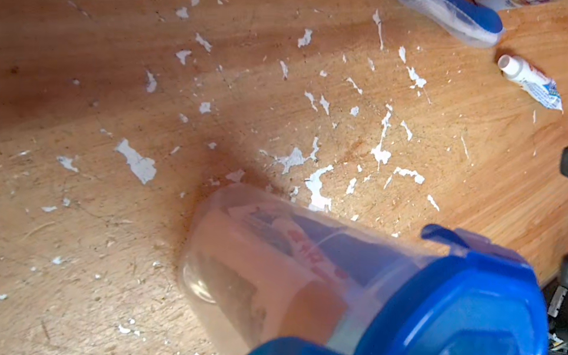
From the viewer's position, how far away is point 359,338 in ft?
0.271

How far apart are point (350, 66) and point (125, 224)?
0.142m

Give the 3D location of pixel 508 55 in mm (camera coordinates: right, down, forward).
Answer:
(189, -96, 304)

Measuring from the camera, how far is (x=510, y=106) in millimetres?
314

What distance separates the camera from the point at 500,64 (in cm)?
28.9

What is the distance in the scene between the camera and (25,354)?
0.184 metres

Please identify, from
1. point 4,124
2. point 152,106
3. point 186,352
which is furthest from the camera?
point 186,352

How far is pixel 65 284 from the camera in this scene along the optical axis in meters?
0.186

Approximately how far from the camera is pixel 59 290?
18.6 cm

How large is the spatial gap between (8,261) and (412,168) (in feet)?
0.723

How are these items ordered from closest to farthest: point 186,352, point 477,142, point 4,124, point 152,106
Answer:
point 4,124
point 152,106
point 186,352
point 477,142

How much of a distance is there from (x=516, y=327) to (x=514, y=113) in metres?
0.280

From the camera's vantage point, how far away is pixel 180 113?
196 mm

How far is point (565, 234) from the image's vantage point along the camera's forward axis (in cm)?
40.4

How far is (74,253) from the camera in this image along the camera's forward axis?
18.6 centimetres

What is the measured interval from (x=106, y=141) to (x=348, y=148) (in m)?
0.126

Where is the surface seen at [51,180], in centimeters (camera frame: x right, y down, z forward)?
(-8.8, 0.2, 17.9)

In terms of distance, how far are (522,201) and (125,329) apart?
340 millimetres

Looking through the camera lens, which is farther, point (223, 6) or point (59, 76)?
point (223, 6)

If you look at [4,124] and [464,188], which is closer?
[4,124]

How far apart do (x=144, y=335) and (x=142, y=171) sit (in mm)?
75

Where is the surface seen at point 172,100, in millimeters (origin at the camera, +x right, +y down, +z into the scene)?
(-47, -32, 194)
